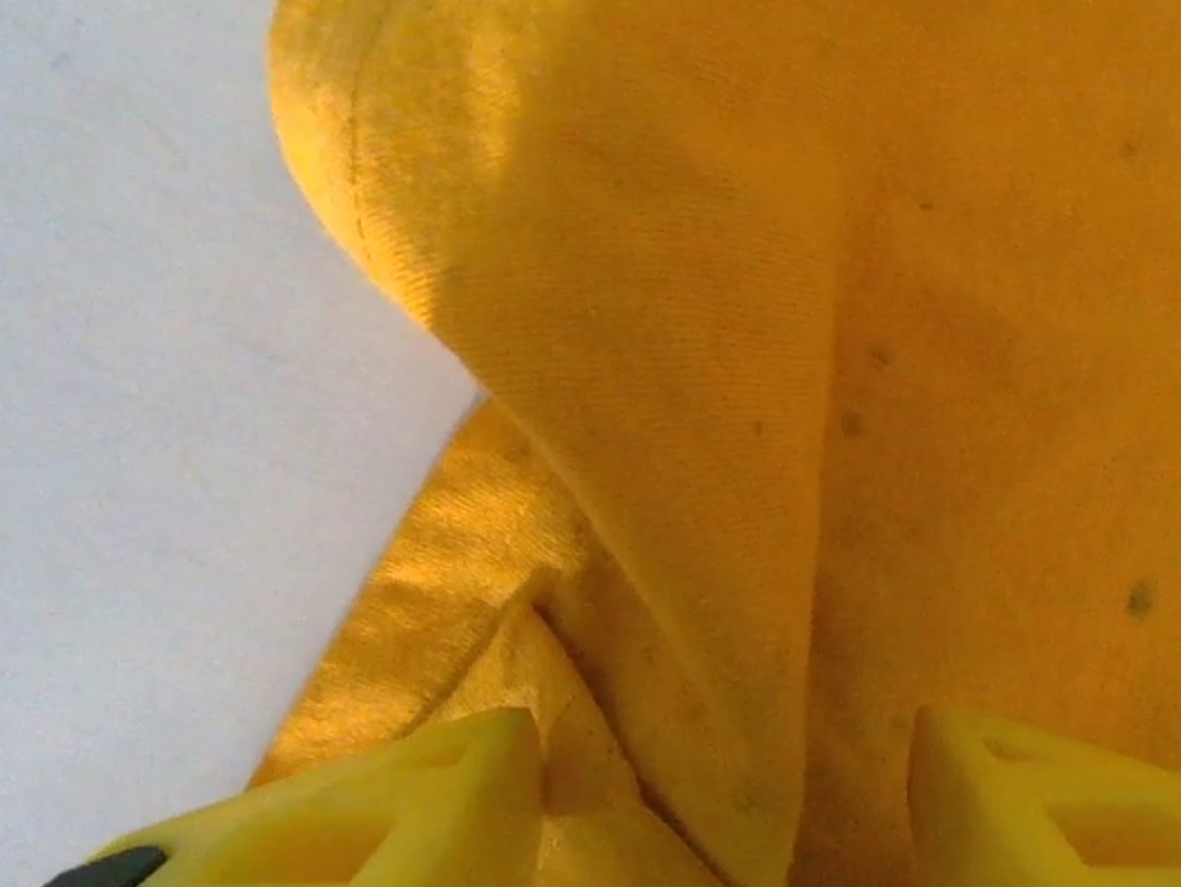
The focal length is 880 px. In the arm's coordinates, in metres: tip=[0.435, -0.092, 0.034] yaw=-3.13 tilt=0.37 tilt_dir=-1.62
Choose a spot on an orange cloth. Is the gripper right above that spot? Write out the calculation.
Orange cloth: pixel (919, 266)
Where the gripper would land: (724, 752)
Error right in the image ≈ 0.022 m
Error up in the image ≈ 0.052 m
Image right, in the arm's axes = (cos(yaw), sin(yaw)) = (cos(-3.13), sin(-3.13)) = (-1.000, -0.012)
Image up, in the arm's axes = (-sin(yaw), cos(yaw)) = (0.012, -1.000)
Move = error right × image right + error up × image up = 0.022 × (-1.000, -0.012) + 0.052 × (0.012, -1.000) = (-0.021, -0.052) m
Target = tip + move = (0.435, -0.092) + (-0.021, -0.052) = (0.414, -0.144) m
Length of the move = √((-0.021)² + (-0.052)²) = 0.056 m
Lined up (within 0.02 m)? 0.056 ≥ 0.02, so no
